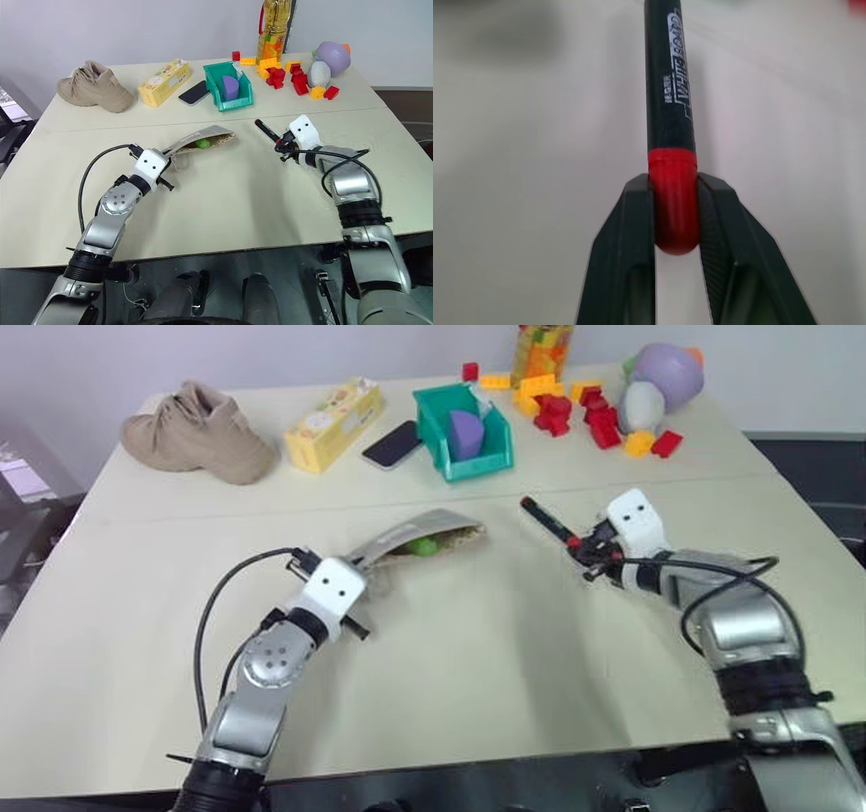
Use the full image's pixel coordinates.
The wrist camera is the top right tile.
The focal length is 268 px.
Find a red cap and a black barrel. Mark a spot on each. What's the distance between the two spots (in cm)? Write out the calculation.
Red cap: at (672, 203), depth ≈ 8.4 cm
Black barrel: at (669, 80), depth ≈ 10.0 cm
Gap across the image ≈ 4.3 cm
Depth gap = 10.0 - 8.4 = 1.6 cm
Distance = √(gap across the image² + depth gap²) = √(4.3² + 1.6²) = 4.6 cm
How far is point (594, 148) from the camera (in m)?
0.141
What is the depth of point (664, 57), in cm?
10.2
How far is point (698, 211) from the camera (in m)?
0.086
